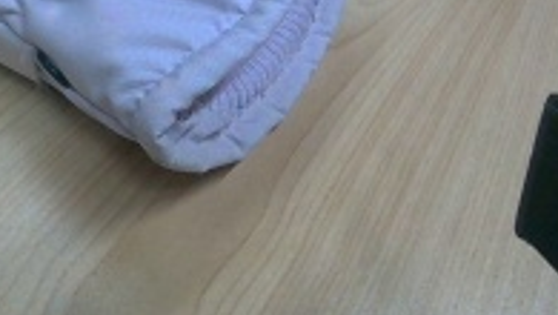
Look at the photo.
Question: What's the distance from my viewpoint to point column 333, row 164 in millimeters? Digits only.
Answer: 166

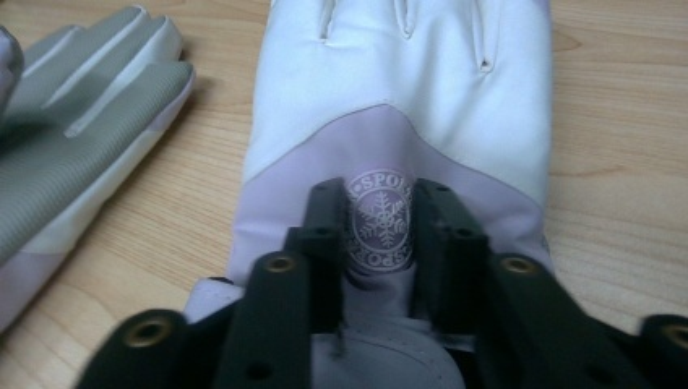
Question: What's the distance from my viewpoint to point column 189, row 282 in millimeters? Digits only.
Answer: 130

